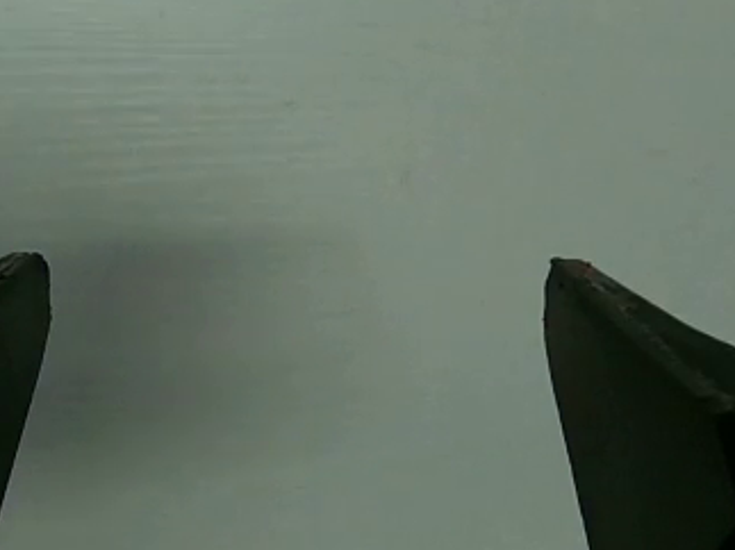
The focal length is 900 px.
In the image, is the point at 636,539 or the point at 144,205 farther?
the point at 144,205

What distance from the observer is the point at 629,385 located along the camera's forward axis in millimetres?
111

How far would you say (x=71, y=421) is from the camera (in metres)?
0.29

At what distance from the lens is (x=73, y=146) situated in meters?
0.26

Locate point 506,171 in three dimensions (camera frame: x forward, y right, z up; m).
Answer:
(0.317, 0.049, 0.037)

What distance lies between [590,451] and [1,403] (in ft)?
0.28

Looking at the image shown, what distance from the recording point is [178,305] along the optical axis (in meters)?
0.29

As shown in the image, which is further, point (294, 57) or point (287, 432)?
point (287, 432)

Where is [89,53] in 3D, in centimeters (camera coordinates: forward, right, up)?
(25.1, -8.1, 6.4)

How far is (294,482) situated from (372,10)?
16.8cm

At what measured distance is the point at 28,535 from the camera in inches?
11.65

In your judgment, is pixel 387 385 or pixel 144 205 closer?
pixel 144 205

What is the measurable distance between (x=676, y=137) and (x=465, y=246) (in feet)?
0.31

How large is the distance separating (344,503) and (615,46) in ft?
0.63

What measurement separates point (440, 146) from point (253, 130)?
0.217 ft

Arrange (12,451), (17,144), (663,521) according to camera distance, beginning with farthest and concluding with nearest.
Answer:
(17,144)
(12,451)
(663,521)

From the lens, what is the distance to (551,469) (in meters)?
0.37

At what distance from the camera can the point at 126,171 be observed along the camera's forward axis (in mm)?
267

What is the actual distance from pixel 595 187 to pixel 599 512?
224mm

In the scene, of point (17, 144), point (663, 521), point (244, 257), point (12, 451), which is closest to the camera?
point (663, 521)

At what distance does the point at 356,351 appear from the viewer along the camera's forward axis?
0.32 meters

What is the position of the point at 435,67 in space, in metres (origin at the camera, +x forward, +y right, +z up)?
(0.293, 0.023, 0.069)

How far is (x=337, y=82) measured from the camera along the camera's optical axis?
28.3 centimetres
